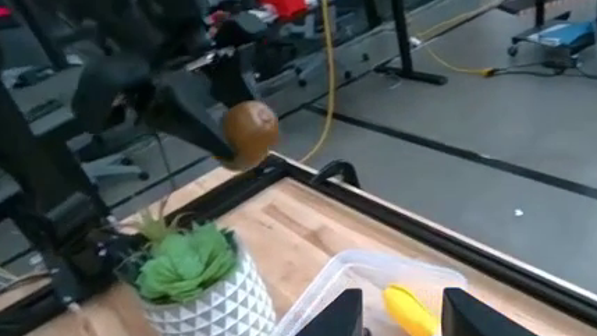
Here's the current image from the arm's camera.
[request] Can I get the width of the fruit? In centimetres, please.
[reply] roughly 4.7cm
[request] Give me the depth of the fruit. In centimetres, please.
[reply] roughly 40.0cm
[request] How far does the camera sit from the tupperware? In centimetres, please.
[reply] roughly 54.0cm
